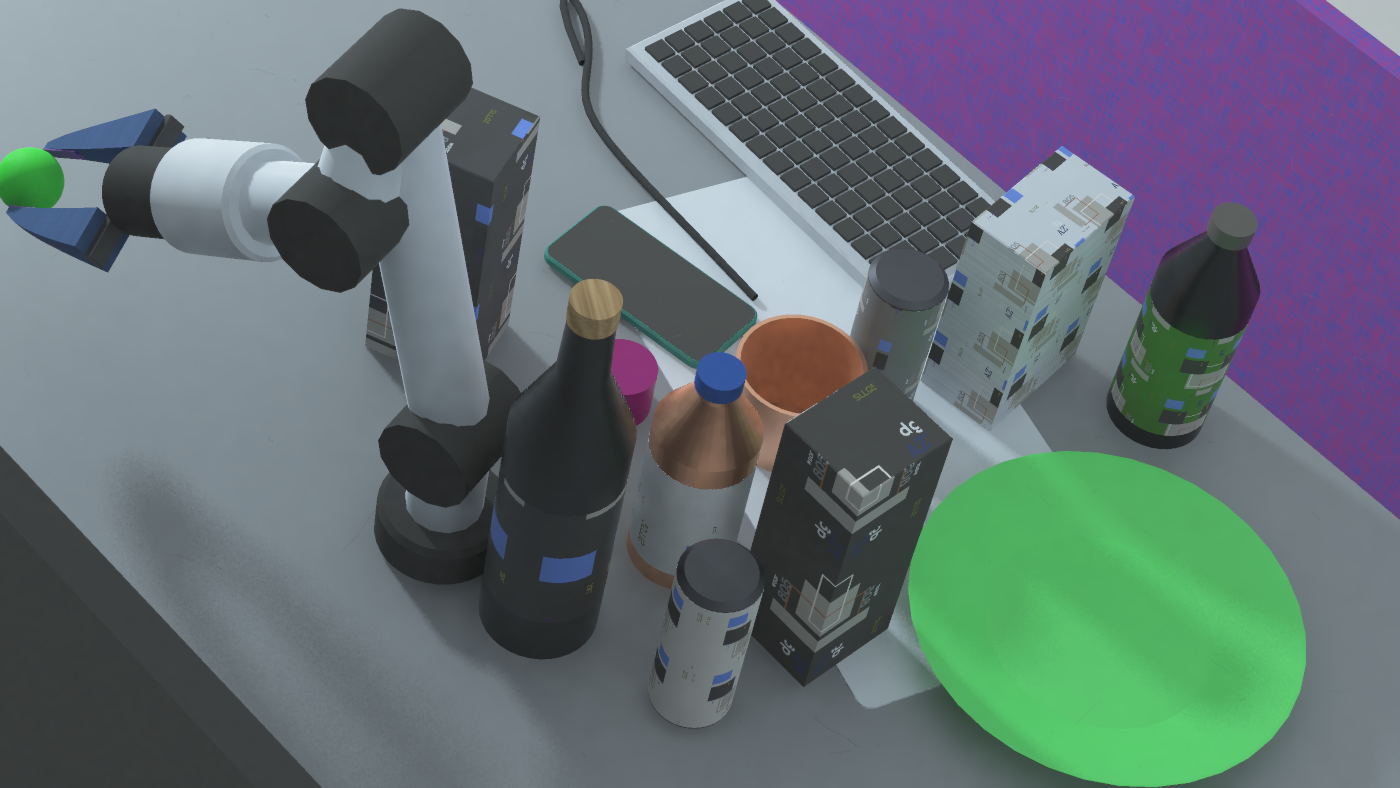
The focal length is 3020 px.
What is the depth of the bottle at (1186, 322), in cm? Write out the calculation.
True size ~ 6.8 cm
Edge pixels: (1143, 304), (1238, 344)
Size in the image = sqrt((1238 - 1143)**2 + (344 - 304)**2) = 103 px
Depth = focal length * true size / size in the image = 3020 * 6.8 / 103 = 199.4 cm
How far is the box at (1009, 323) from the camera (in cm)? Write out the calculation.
True size ~ 19.4 cm
Edge pixels: (973, 419), (1074, 154)
Size in the image = sqrt((1074 - 973)**2 + (419 - 154)**2) = 284 px
Depth = focal length * true size / size in the image = 3020 * 19.4 / 284 = 206.3 cm
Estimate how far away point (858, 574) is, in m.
1.825
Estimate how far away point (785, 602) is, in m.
1.864
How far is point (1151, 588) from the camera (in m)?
1.981
